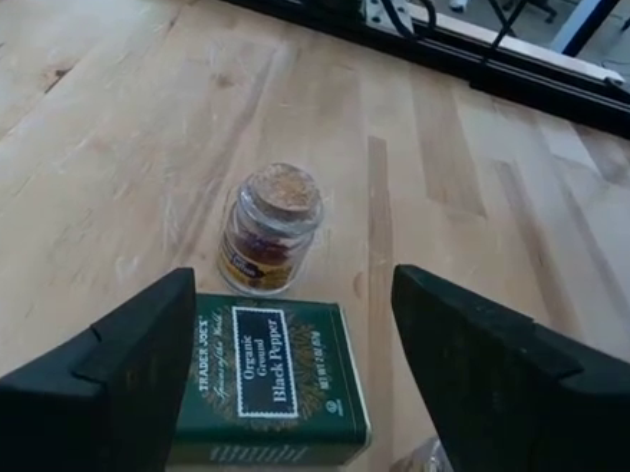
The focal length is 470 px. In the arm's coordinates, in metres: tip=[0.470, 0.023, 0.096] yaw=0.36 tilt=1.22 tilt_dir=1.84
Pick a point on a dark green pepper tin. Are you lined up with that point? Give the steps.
Dark green pepper tin: pixel (273, 379)
Where the gripper would land if lowered vertically: (230, 417)
Offset right in the picture ≈ 0.015 m
Offset up in the picture ≈ 0.015 m
Picture right, in the arm's axes = (cos(yaw), sin(yaw)) = (cos(0.36), sin(0.36)) = (0.936, 0.352)
Picture up, in the arm's axes = (-sin(yaw), cos(yaw)) = (-0.352, 0.936)
Move = offset right × picture right + offset up × picture up = 0.015 × (0.936, 0.352) + 0.015 × (-0.352, 0.936) = (0.009, 0.019) m
Goal = tip + move = (0.470, 0.023) + (0.009, 0.019) = (0.479, 0.042) m
Distance to move = √(0.009² + 0.019²) = 0.021 m
Lined up (within 0.02 m)? 0.021 ≥ 0.02, so no
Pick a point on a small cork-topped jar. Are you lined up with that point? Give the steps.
Small cork-topped jar: pixel (273, 228)
Where the gripper would land if lowered vertically: (230, 417)
Offset right in the picture ≈ 0.012 m
Offset up in the picture ≈ 0.072 m
Picture right, in the arm's axes = (cos(yaw), sin(yaw)) = (cos(0.36), sin(0.36)) = (0.936, 0.352)
Picture up, in the arm's axes = (-sin(yaw), cos(yaw)) = (-0.352, 0.936)
Move = offset right × picture right + offset up × picture up = 0.012 × (0.936, 0.352) + 0.072 × (-0.352, 0.936) = (-0.014, 0.072) m
Goal = tip + move = (0.470, 0.023) + (-0.014, 0.072) = (0.456, 0.095) m
Distance to move = √((-0.014)² + 0.072²) = 0.073 m
Lined up (within 0.02 m)? 0.073 ≥ 0.02, so no
